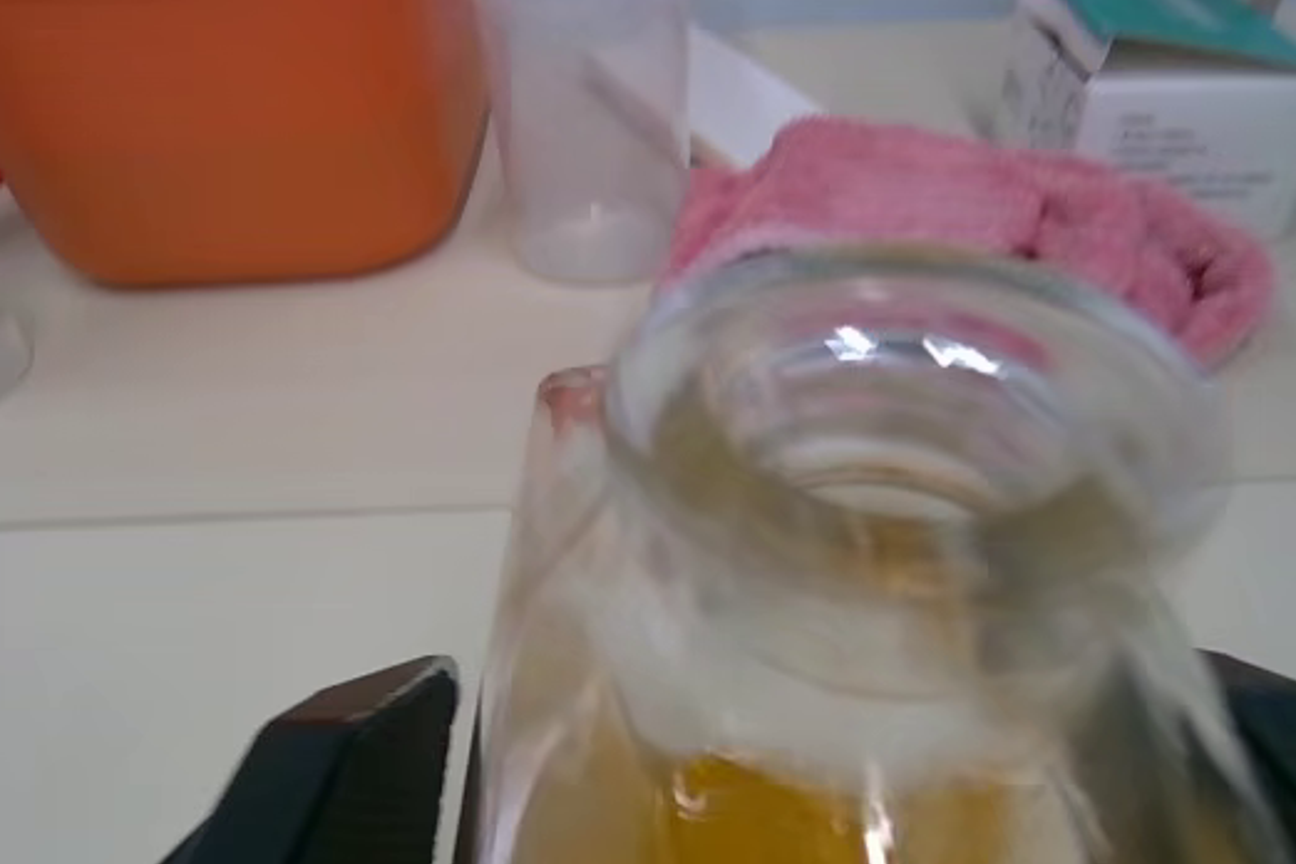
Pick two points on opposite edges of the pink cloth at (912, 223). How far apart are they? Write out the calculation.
Real size ≈ 18.0 cm
Endpoints: (690, 189), (1272, 278)
Apparent size = sqrt((1272 - 690)^2 + (278 - 189)^2) = 589 px
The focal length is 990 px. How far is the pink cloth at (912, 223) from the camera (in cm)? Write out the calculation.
Depth = focal length * real size / apparent size = 990 * 18.0 / 589 = 30.3 cm
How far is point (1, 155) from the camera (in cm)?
31.5
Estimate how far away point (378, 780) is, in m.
0.071
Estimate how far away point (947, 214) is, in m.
0.306
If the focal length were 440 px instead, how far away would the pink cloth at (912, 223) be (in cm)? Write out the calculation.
Depth = focal length * real size / apparent size = 440 * 18.0 / 589 = 13.4 cm
